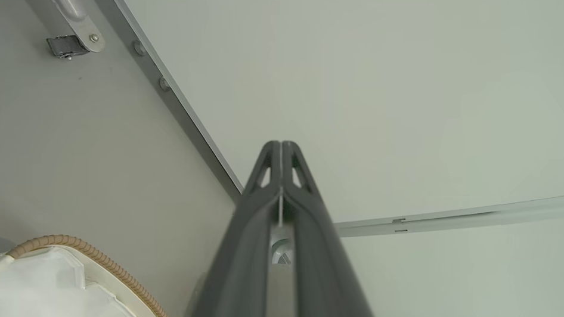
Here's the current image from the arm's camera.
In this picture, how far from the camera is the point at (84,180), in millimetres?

I'd estimate 503 millimetres.

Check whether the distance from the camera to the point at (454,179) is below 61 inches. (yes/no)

Yes

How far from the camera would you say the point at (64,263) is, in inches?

Looks like 13.6 inches.

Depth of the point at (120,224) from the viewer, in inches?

Somewhere near 21.9 inches.

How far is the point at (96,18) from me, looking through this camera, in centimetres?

The depth is 56.4 centimetres.

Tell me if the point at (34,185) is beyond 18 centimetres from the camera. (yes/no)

Yes

